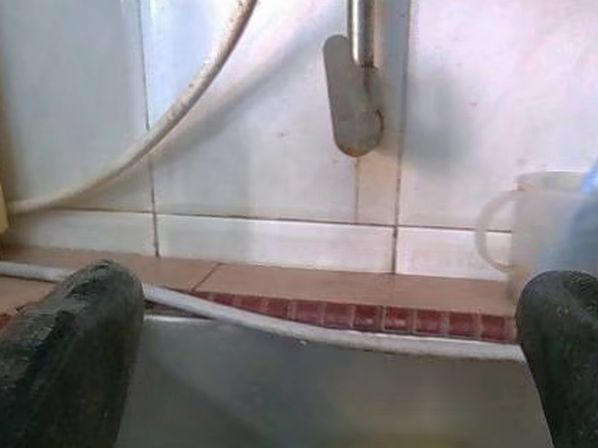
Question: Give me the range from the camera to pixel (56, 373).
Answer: It's 6.4 centimetres away.

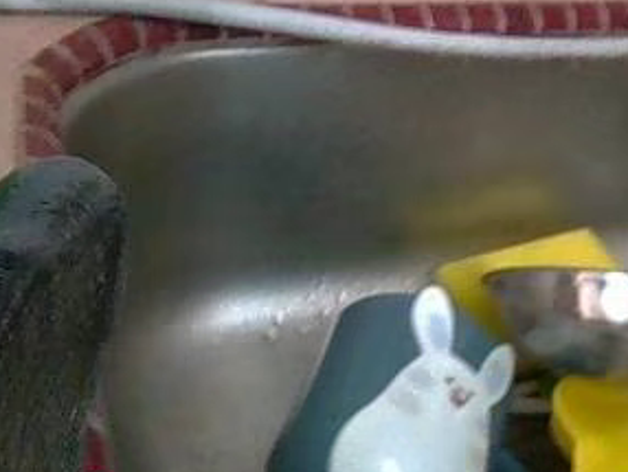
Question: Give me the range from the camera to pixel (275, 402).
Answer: It's 38.8 centimetres away.

